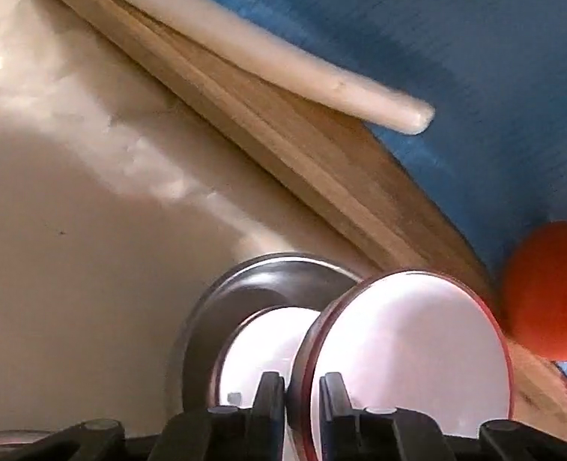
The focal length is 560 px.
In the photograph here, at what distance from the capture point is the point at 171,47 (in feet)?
0.776

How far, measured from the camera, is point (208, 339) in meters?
0.206

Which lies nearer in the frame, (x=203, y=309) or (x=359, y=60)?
(x=203, y=309)

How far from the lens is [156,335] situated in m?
0.242

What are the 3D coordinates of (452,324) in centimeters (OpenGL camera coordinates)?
(5.6, -3.1, -18.0)

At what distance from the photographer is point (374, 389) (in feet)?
0.571

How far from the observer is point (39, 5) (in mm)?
246

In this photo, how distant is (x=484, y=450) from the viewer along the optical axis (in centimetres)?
9.2

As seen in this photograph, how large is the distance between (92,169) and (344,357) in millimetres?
160

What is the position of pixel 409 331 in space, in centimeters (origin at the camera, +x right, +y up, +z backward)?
(4.1, -3.3, -17.9)

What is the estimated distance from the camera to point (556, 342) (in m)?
0.245

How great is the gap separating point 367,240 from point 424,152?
67 mm

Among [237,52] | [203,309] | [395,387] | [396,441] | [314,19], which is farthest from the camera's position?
[314,19]

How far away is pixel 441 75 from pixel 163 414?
0.684 ft

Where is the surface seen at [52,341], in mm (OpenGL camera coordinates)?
(-97, -45, -217)

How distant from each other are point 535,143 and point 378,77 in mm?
88

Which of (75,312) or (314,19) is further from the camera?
(314,19)

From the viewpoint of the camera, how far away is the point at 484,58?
0.829 ft

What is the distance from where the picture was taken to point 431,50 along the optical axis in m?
0.261

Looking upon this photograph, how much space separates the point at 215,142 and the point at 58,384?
0.491ft

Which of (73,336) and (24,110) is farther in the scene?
(24,110)

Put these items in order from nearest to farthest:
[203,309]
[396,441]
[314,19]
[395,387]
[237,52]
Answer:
[396,441] < [395,387] < [203,309] < [237,52] < [314,19]

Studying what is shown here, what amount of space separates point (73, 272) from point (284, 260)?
0.094m
